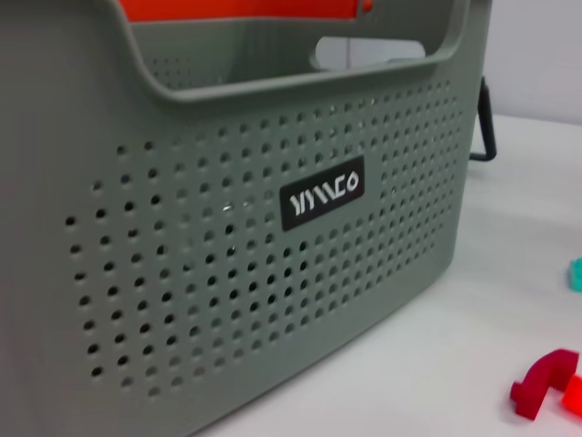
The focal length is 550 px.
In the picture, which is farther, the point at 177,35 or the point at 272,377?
the point at 177,35

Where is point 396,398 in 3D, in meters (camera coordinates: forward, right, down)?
(0.284, 0.057, 0.090)

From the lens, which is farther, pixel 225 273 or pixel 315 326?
pixel 315 326

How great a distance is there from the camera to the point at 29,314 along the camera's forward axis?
185 mm

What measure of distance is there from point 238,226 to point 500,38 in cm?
83.9

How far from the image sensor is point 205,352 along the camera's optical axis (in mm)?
238

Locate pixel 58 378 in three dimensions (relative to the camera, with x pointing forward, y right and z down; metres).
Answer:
(0.198, -0.080, 0.055)

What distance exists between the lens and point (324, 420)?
0.27 metres

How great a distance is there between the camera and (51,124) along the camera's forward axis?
0.17m

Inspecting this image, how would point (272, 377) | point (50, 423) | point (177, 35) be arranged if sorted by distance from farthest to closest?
point (177, 35) → point (272, 377) → point (50, 423)

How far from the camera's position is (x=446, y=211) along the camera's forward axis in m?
0.36

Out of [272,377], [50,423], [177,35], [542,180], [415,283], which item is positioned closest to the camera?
[50,423]

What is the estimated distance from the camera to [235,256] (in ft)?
0.77

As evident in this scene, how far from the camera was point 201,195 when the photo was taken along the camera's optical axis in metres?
0.21

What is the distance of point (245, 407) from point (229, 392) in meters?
0.03

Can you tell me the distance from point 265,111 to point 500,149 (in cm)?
58.3

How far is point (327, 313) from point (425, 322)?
0.09m

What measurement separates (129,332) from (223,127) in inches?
3.37

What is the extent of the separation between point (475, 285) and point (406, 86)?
0.17 metres

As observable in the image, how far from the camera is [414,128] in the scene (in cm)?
30.3

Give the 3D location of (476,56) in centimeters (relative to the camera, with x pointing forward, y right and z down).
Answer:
(33.5, 11.4, -9.9)

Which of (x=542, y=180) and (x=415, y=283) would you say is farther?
(x=542, y=180)

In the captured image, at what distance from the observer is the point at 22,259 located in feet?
0.58
